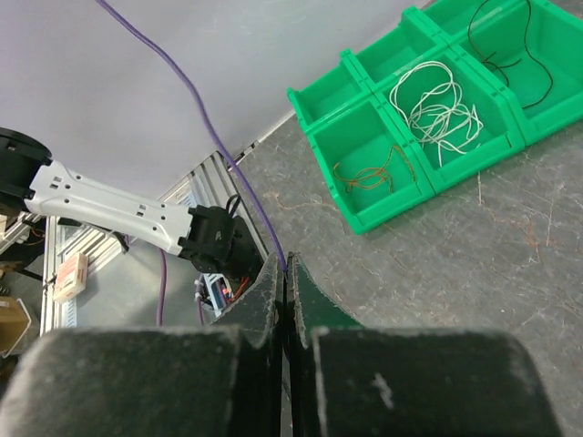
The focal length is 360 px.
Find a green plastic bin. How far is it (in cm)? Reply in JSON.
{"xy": [357, 140], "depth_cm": 59.1}
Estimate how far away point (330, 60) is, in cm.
77.1
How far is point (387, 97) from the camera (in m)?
0.536
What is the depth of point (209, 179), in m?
0.775
